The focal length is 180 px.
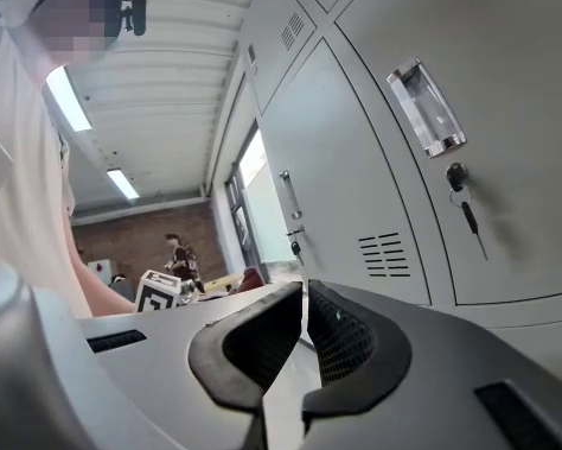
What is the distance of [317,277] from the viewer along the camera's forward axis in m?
0.367

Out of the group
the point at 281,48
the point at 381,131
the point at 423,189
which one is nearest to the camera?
the point at 423,189

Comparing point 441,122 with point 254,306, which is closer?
point 254,306

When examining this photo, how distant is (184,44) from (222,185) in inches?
98.38

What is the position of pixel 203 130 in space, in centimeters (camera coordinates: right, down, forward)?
(-111.0, -127.1, 219.7)

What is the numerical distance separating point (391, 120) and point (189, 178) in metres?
3.724

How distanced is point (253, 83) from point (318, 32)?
0.286m

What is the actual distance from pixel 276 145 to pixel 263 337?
380 mm

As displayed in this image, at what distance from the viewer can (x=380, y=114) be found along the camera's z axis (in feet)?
0.543

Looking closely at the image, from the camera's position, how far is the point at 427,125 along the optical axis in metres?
0.126

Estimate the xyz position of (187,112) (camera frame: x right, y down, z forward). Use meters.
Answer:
(-1.170, -1.311, 1.812)

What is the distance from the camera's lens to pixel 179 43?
0.996m

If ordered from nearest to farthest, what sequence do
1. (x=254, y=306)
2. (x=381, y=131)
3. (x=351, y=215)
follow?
(x=254, y=306), (x=381, y=131), (x=351, y=215)

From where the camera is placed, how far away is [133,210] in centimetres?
300.4

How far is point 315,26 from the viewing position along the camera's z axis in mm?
189

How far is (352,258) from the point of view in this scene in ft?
0.877

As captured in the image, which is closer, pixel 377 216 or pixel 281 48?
pixel 377 216

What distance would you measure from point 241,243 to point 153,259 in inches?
67.78

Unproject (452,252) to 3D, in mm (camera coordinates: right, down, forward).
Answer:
(172, 35, 138)

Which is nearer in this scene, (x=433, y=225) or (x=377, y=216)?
(x=433, y=225)

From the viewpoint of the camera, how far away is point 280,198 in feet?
1.390

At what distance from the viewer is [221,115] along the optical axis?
6.130 ft

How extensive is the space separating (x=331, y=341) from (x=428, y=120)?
8.00 inches
